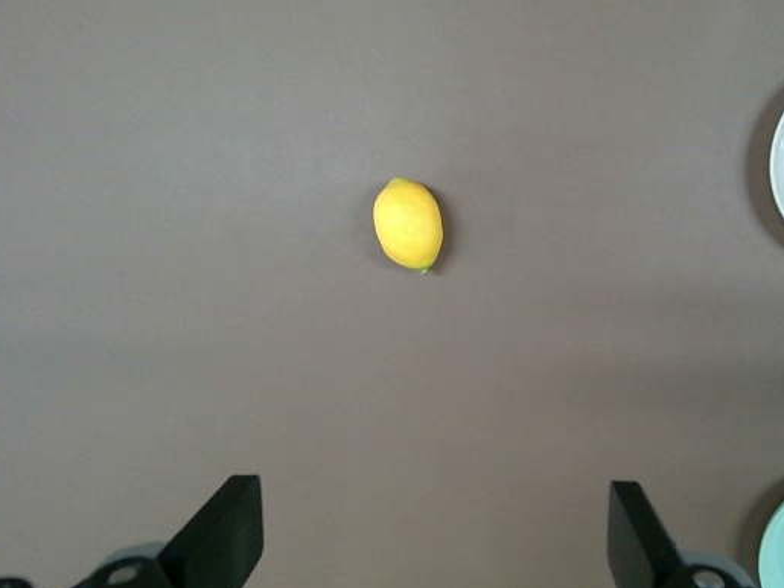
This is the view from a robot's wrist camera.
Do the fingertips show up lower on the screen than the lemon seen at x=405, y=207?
Yes.
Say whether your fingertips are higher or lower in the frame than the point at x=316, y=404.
In the frame, the fingertips appear lower than the point at x=316, y=404.
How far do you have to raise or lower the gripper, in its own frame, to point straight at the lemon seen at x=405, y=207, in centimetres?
Move 10.1 centimetres up.
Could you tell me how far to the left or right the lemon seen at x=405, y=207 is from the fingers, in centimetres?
Probably 5.3 centimetres left.
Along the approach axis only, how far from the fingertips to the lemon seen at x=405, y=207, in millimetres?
Estimated 391 millimetres.
